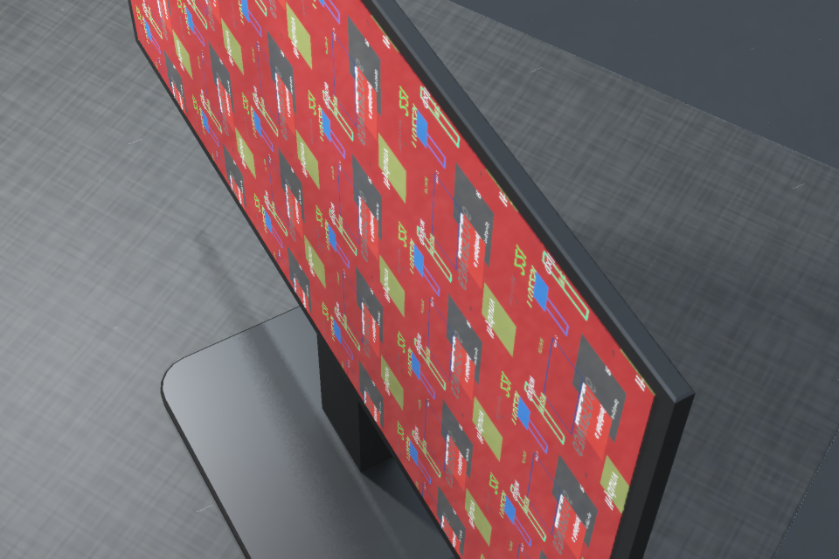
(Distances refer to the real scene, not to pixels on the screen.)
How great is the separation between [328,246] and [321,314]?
0.275 ft

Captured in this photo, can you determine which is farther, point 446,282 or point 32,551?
point 32,551

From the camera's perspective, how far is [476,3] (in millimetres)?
2234

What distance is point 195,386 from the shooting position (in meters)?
1.031

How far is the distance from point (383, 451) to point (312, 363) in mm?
91

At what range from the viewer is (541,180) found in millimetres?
1151

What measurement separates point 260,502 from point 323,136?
0.340 metres

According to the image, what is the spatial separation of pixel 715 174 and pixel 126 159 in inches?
17.54

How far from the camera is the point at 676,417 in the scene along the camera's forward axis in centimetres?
49.8

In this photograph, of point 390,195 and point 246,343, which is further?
point 246,343

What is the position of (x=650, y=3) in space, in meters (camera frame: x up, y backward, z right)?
(0.405, -2.240, 0.338)

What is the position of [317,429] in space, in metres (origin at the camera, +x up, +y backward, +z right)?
(-0.099, -1.014, -0.067)

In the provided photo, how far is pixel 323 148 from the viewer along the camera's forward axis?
72.9cm

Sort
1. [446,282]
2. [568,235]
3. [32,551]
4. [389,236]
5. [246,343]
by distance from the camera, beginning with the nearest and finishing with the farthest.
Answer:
[568,235], [446,282], [389,236], [32,551], [246,343]

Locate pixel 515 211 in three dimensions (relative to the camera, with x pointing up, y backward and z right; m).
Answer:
(0.024, -0.543, 0.034)

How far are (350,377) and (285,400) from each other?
0.541ft

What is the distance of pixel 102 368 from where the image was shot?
3.446ft

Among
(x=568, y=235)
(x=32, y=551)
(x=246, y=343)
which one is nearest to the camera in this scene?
(x=568, y=235)

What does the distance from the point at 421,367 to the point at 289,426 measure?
302 millimetres

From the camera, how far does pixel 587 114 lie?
1189 millimetres

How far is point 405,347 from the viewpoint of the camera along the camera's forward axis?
74.3 cm

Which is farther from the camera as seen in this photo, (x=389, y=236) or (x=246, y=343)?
(x=246, y=343)

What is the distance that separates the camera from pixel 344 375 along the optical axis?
34.75 inches
